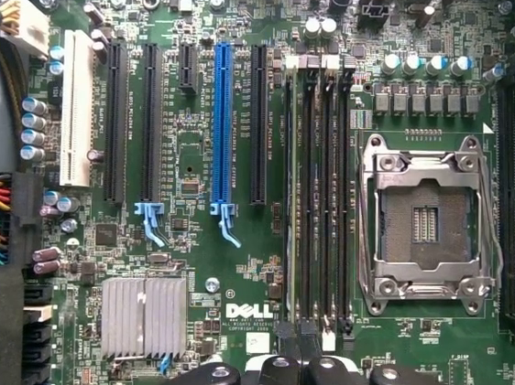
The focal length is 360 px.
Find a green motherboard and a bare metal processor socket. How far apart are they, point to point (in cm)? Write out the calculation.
Green motherboard: pixel (198, 276), depth ≈ 20.7 cm
Bare metal processor socket: pixel (426, 215), depth ≈ 20.7 cm
Offset across the image ≈ 13.6 cm
Depth offset = 20.7 - 20.7 = 0.0 cm
Distance = √(offset across the image² + depth offset²) = √(13.6² + 0.0²) = 13.6 cm
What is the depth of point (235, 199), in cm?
20.9
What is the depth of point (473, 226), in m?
0.207
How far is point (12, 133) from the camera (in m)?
0.207
